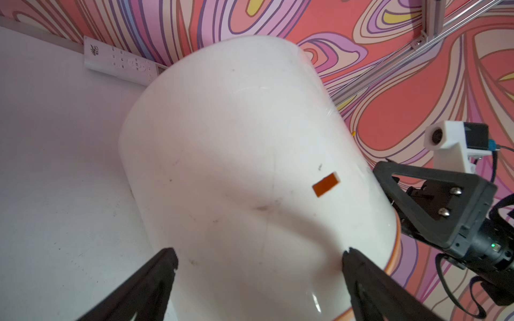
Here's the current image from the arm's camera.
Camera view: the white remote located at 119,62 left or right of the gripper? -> Left.
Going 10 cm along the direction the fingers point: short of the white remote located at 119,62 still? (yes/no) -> Yes.
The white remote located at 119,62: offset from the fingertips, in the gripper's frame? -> Left by 22.1 cm / up by 8.5 cm / forward by 25.6 cm.
